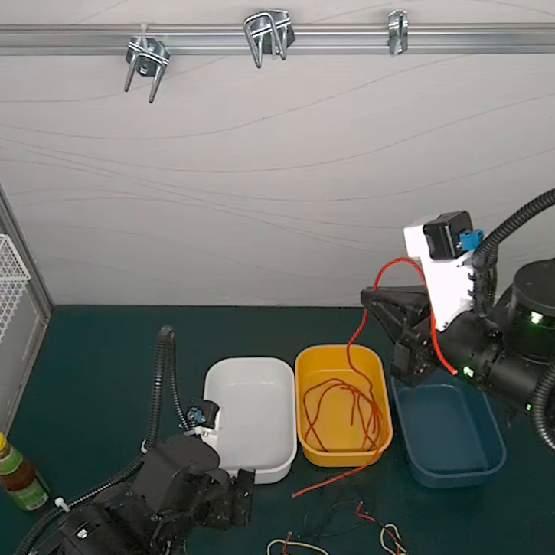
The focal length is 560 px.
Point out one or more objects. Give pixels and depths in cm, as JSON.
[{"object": "metal clamp small", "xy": [399, 39], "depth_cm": 79.5}, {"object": "sauce bottle yellow cap", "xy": [17, 478], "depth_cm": 85.0}]
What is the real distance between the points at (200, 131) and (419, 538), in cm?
77.0
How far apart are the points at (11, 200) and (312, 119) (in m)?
0.587
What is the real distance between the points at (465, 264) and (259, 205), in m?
0.725
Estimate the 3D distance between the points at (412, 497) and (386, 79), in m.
0.685
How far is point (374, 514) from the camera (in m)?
0.929
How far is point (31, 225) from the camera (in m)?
1.089
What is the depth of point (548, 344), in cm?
37.7
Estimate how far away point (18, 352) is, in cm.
117.1
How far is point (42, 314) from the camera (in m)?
1.242
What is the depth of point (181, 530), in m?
0.561
